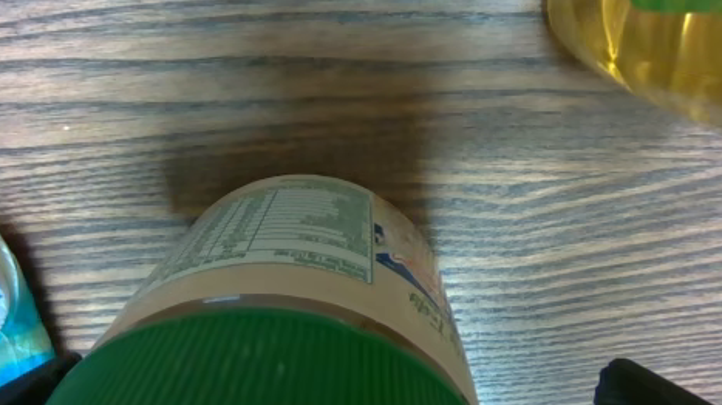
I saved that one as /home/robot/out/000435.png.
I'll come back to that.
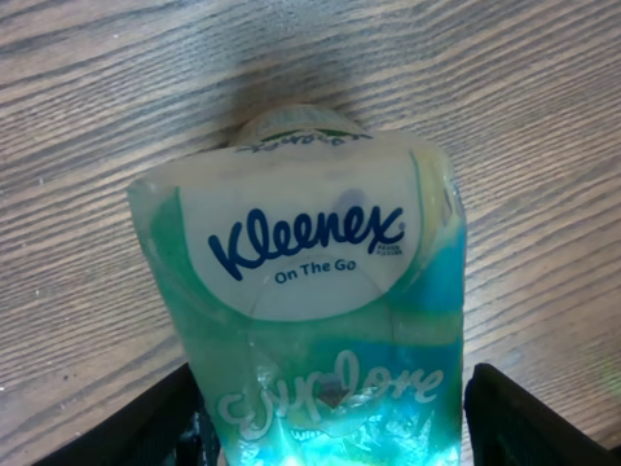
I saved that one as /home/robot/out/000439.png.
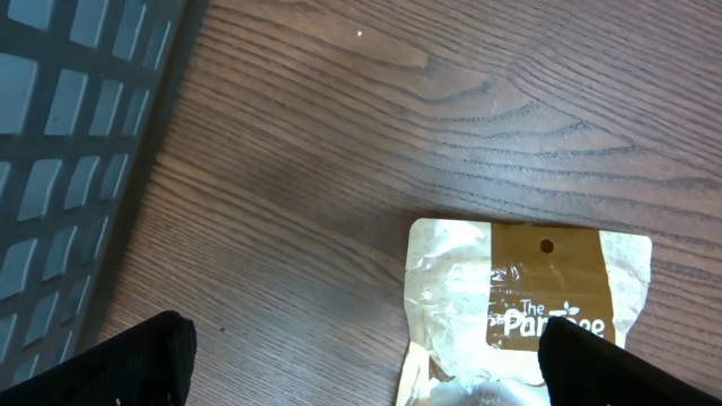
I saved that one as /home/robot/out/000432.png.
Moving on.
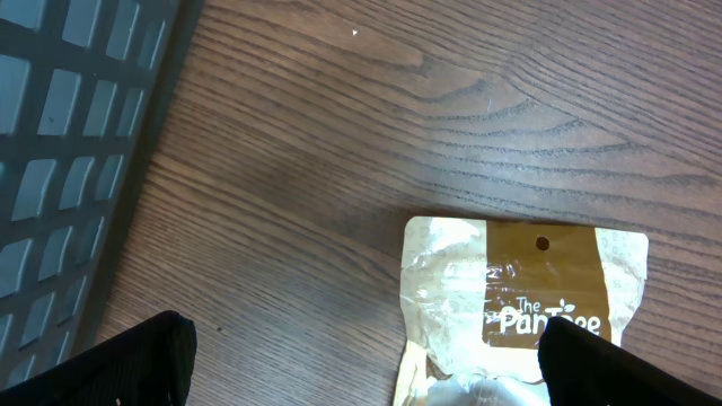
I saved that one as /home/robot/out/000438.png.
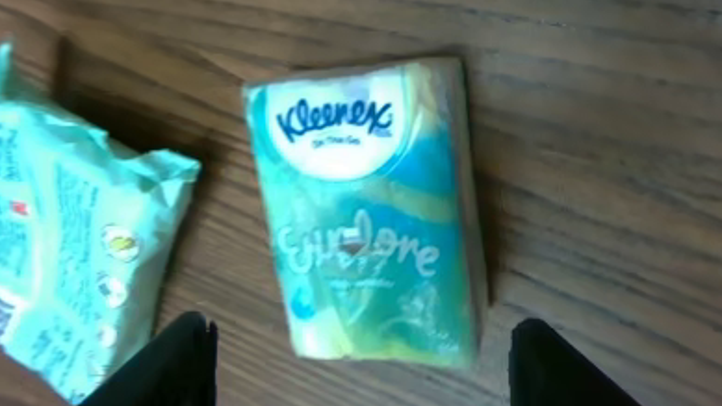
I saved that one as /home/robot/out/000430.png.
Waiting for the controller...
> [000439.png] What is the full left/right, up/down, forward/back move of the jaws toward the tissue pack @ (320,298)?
0.2 cm left, 3.3 cm up, 1.5 cm back.
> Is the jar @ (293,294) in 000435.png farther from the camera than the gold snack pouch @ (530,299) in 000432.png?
No.
